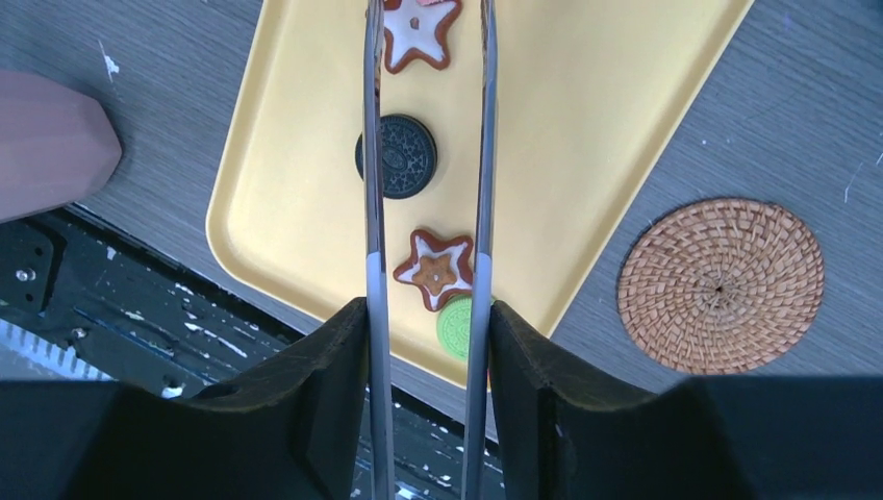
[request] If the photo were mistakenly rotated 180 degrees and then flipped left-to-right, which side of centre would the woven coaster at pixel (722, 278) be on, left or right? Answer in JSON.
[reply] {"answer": "right"}
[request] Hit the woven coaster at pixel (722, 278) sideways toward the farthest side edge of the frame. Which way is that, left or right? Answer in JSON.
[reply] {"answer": "left"}
